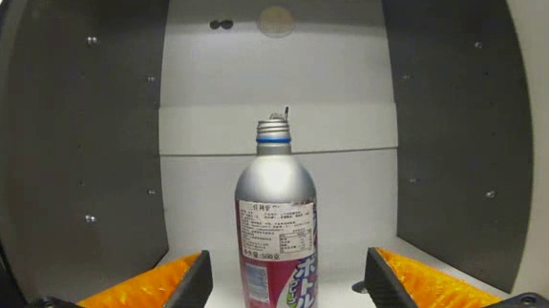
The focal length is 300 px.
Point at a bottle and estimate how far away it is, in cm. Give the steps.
Location: (275, 190)
Opposite edges: (236, 220), (316, 217)
Size in pixels = √((316 - 236)² + (220 - 217)²) = 80 px
True size ≈ 5.4 cm
Depth = focal length × true size / size in pixels = 300 × 5.4 / 80 = 20.2 cm
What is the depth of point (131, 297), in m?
0.086
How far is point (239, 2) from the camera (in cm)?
43.0
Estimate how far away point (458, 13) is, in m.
0.260
